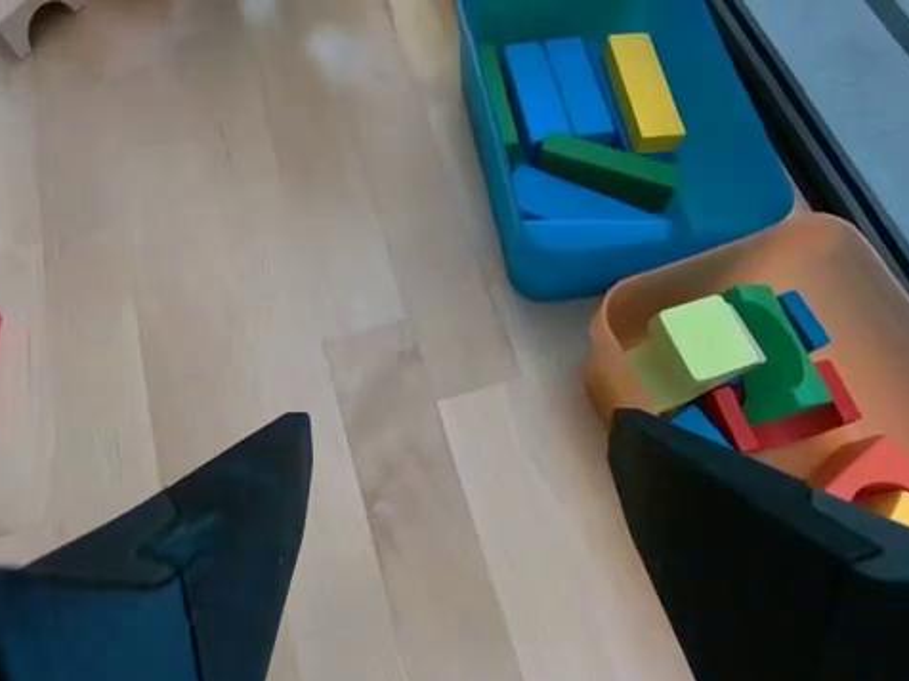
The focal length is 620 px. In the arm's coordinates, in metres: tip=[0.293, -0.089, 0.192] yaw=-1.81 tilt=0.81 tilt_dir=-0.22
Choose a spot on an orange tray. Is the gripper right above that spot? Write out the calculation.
Orange tray: at (780, 382)
Going straight down, the gripper lands at: (427, 562)
Error right in the image ~ 0.155 m
Error up in the image ~ 0.070 m
Image right, in the arm's axes = (cos(yaw), sin(yaw)) = (cos(-1.81), sin(-1.81)) = (-0.237, -0.972)
Image up, in the arm's axes = (-sin(yaw), cos(yaw)) = (0.972, -0.237)
Move = error right * image right + error up * image up = 0.155 * (-0.237, -0.972) + 0.070 * (0.972, -0.237) = (0.031, -0.167) m
Goal = tip + move = (0.293, -0.089) + (0.031, -0.167) = (0.324, -0.256) m
Distance to move = sqrt(0.031**2 + (-0.167)**2) = 0.170 m
Lined up (within 0.02 m)? 0.170 >= 0.02, so no
